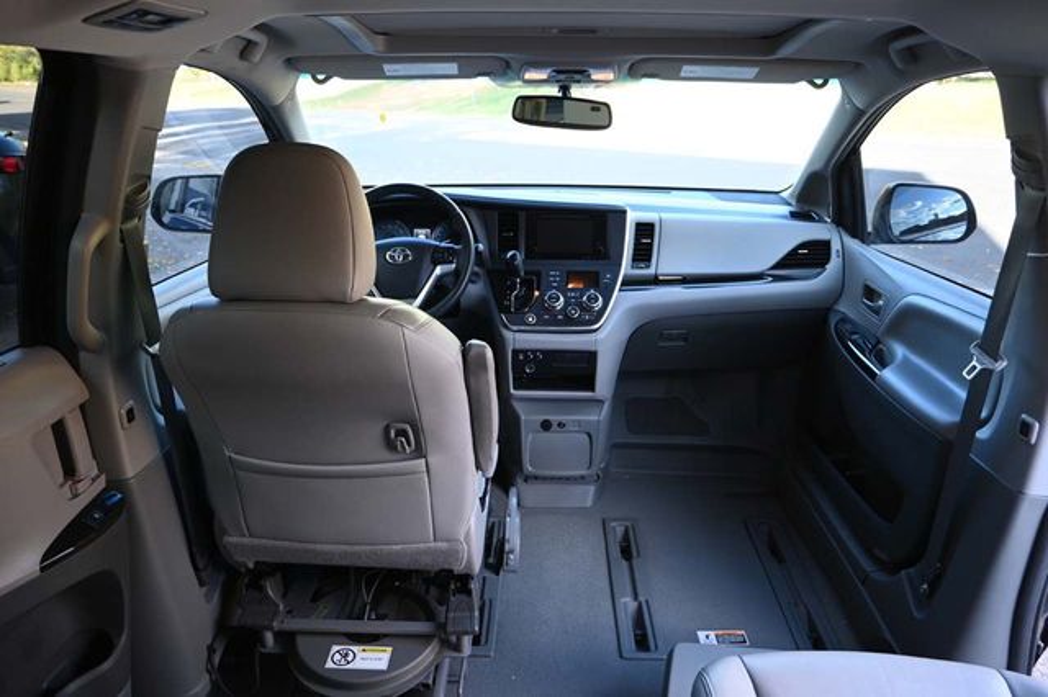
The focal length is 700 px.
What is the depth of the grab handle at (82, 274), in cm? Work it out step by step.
Opposite edges: (92, 214), (84, 350)
Physical size ≈ 21.8 cm
Size in the image = √((92 - 84)² + (350 - 214)²) = 136 px
Depth = focal length × physical size / size in the image = 700 × 21.8 / 136 = 112.2 cm
